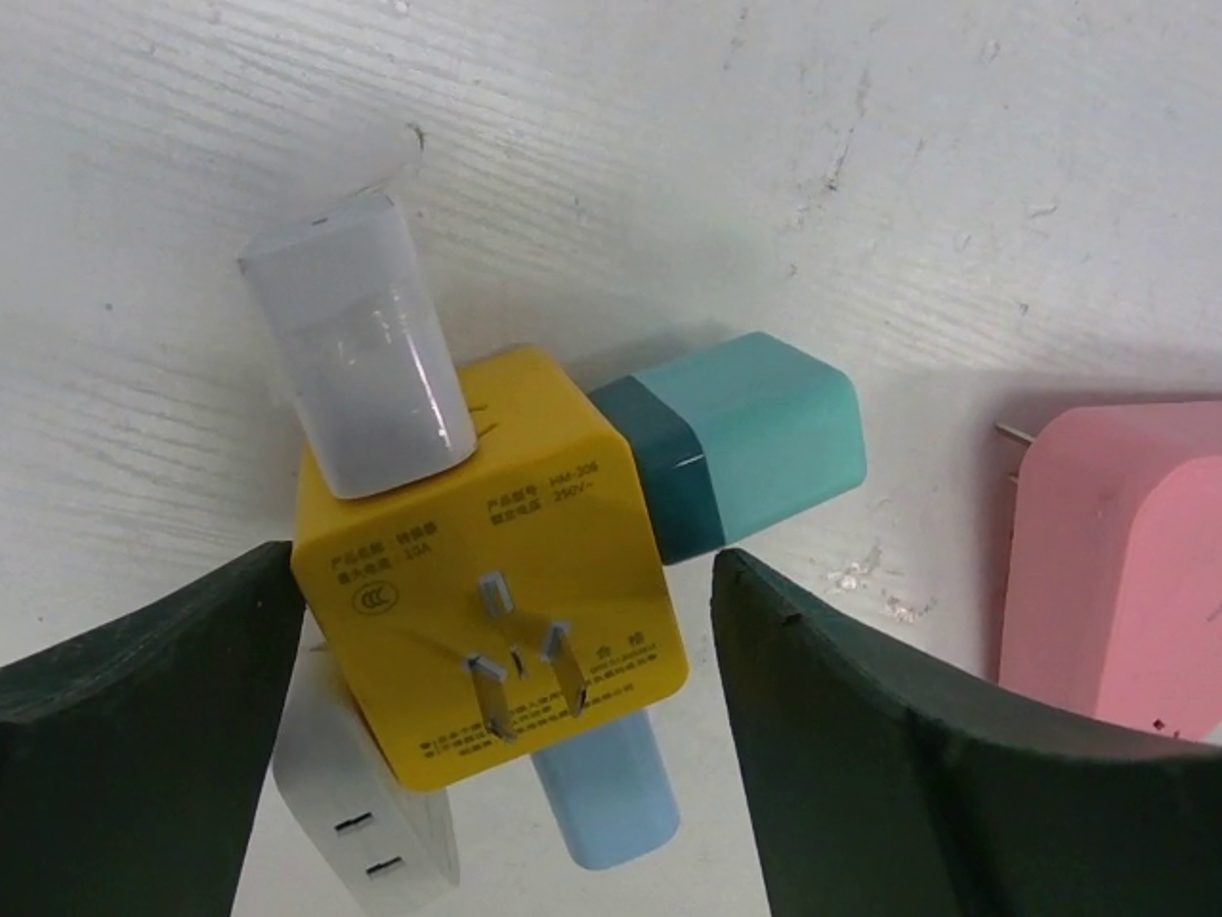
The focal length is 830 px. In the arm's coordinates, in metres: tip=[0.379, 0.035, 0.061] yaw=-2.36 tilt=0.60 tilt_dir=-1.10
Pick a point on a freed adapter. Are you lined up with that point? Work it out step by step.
Freed adapter: at (1182, 497)
Going straight down, the gripper lands at: (505, 562)
Offset right in the picture ~ 0.155 m
Offset up in the picture ~ 0.000 m
Picture right, in the arm's axes = (cos(yaw), sin(yaw)) = (cos(-2.36), sin(-2.36)) = (-0.710, -0.704)
Picture up, in the arm's axes = (-sin(yaw), cos(yaw)) = (0.704, -0.710)
Move = offset right * picture right + offset up * picture up = 0.155 * (-0.710, -0.704) + 0.000 * (0.704, -0.710) = (-0.110, -0.109) m
Target = tip + move = (0.379, 0.035) + (-0.110, -0.109) = (0.269, -0.074) m
Length of the move = sqrt((-0.110)**2 + (-0.109)**2) = 0.155 m
Lined up (within 0.02 m)? 0.155 >= 0.02, so no
